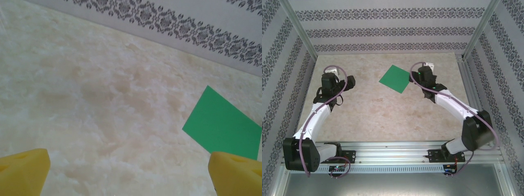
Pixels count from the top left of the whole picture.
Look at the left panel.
Quick check: fingertips to the paper at (223, 124), along the approach axis, how far, in m? -> 0.272
Looking at the image, is the paper at (223, 124) situated on the gripper's left or right? -> right
